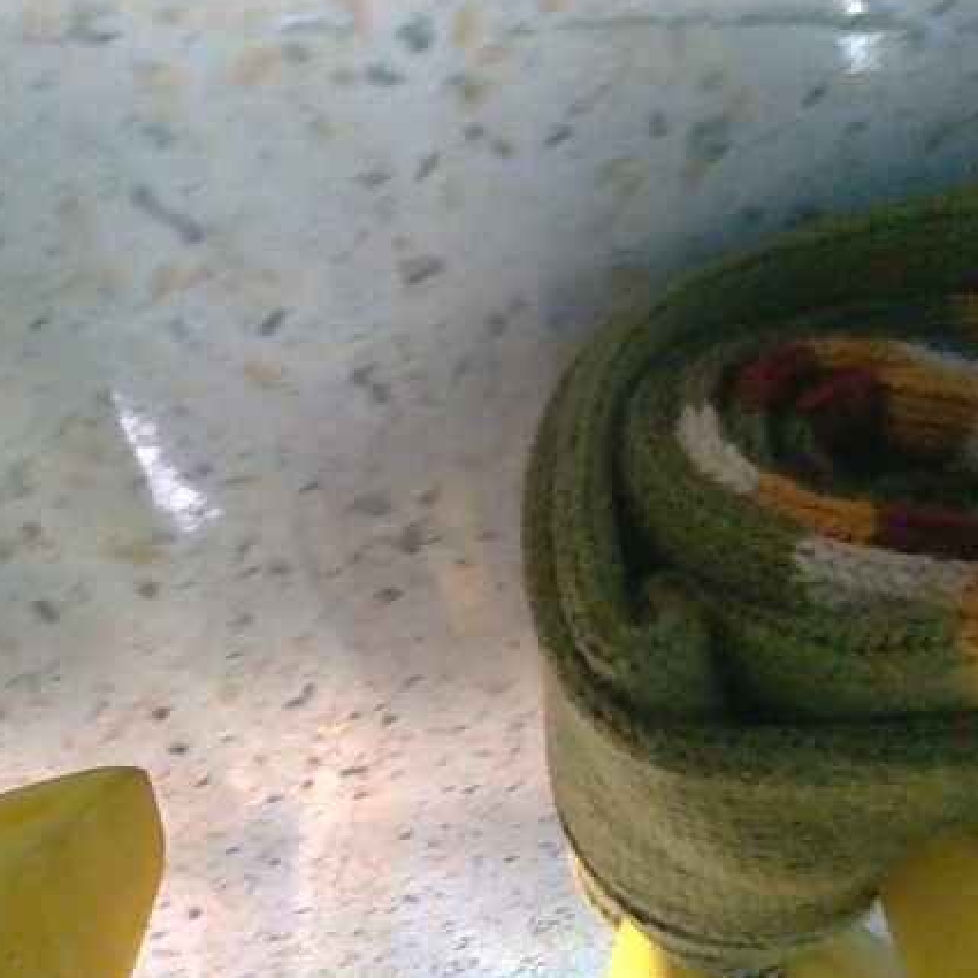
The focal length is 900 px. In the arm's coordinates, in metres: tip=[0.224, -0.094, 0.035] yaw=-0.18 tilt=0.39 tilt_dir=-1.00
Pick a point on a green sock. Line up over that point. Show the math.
Green sock: pixel (801, 629)
Going straight down, the gripper lands at: (455, 616)
Offset right in the picture ≈ 0.018 m
Offset up in the picture ≈ 0.039 m
Picture right, in the arm's axes = (cos(yaw), sin(yaw)) = (cos(-0.18), sin(-0.18)) = (0.984, -0.179)
Picture up, in the arm's axes = (-sin(yaw), cos(yaw)) = (0.179, 0.984)
Move = offset right · picture right + offset up · picture up = 0.018 · (0.984, -0.179) + 0.039 · (0.179, 0.984) = (0.025, 0.035) m
Target = tip + move = (0.224, -0.094) + (0.025, 0.035) = (0.249, -0.059) m
Distance to move = √(0.025² + 0.035²) = 0.043 m
Lined up before the move (within 0.02 m)? 0.043 ≥ 0.02, so no
